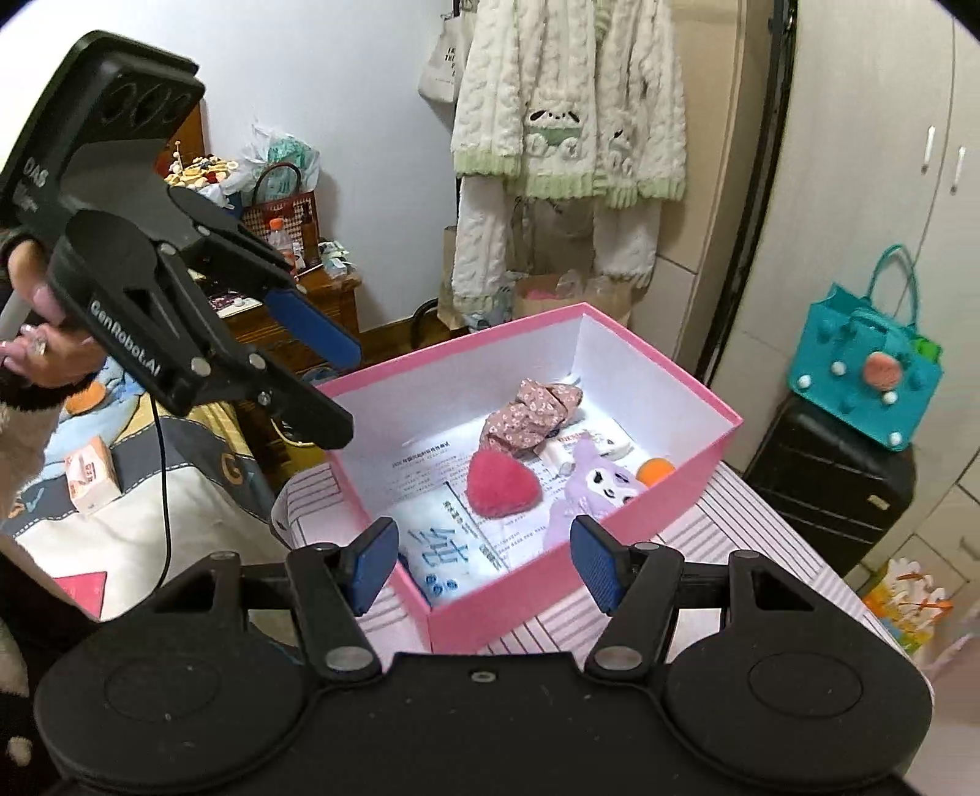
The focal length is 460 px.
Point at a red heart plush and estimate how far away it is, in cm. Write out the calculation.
Location: (501, 487)
Endpoints: (467, 483), (539, 483)
Apparent size = 539 − 467 = 72 px
Actual size ≈ 5.9 cm
Distance = focal length × actual size ÷ apparent size = 460 × 5.9 ÷ 72 = 37.7 cm
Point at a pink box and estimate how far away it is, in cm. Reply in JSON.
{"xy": [423, 394], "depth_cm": 39.4}
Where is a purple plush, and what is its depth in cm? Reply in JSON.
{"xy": [600, 487], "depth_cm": 35.5}
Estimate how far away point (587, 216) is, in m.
1.204
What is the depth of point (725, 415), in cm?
33.1
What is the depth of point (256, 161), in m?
0.895
